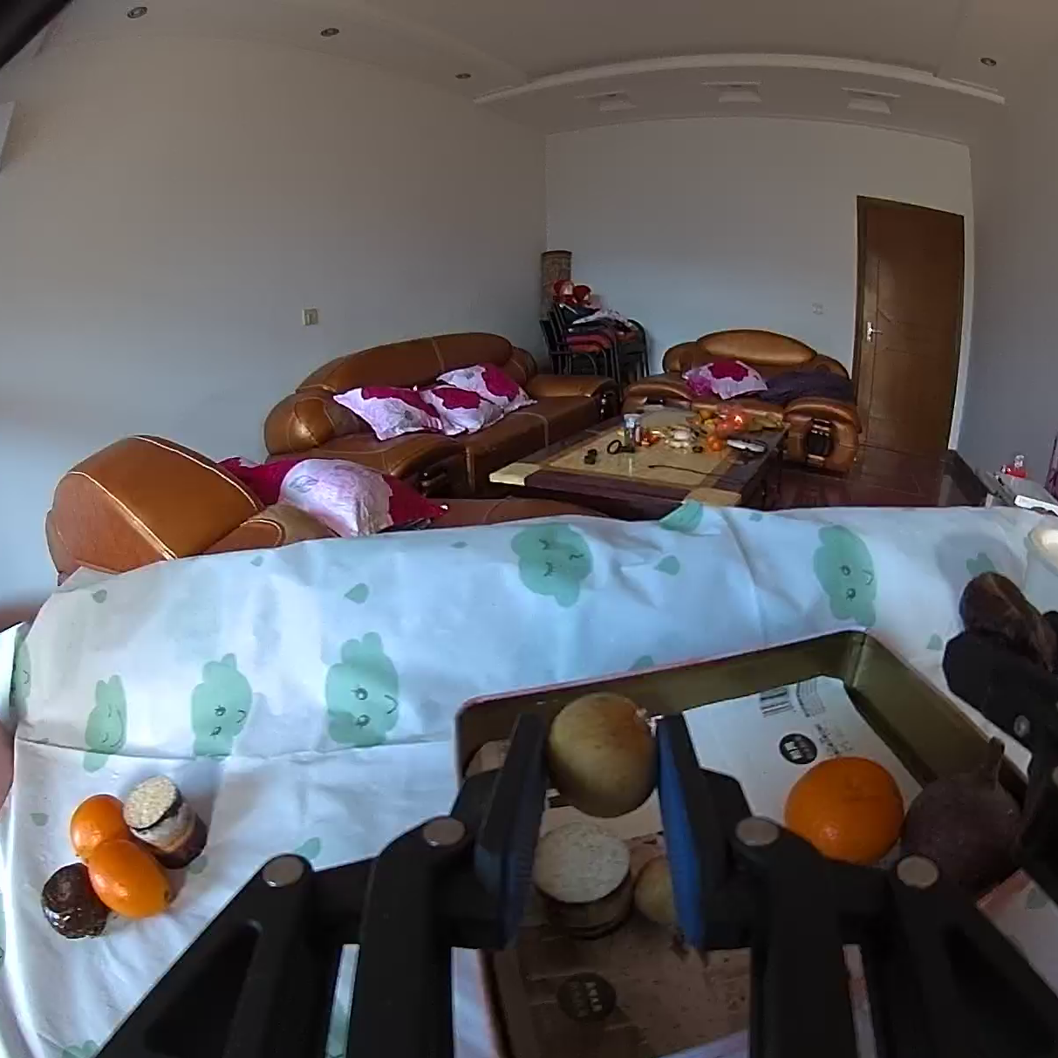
width of the yellow-green round fruit at 598,738: 22 millimeters.
measured depth of the yellow-green round fruit at 598,738: 106 millimeters.
